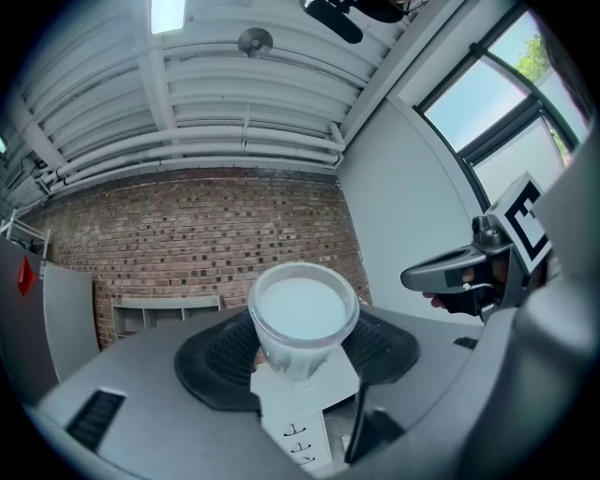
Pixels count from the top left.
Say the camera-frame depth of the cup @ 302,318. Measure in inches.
Approximately 2.4 in.
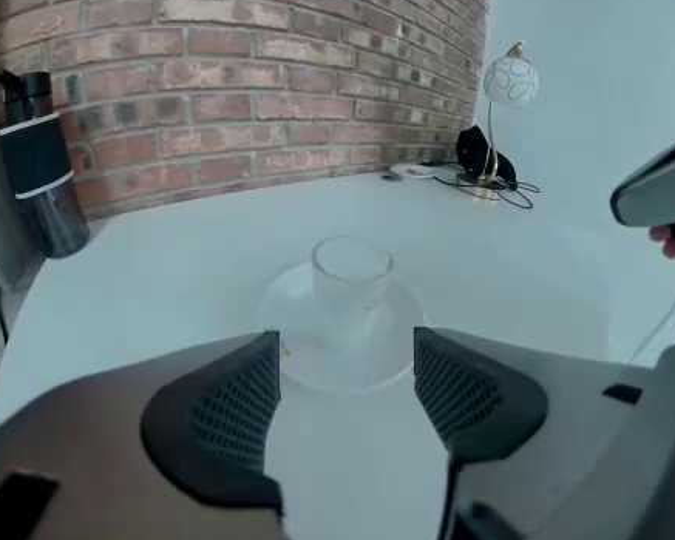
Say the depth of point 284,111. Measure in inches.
Approximately 15.5 in.
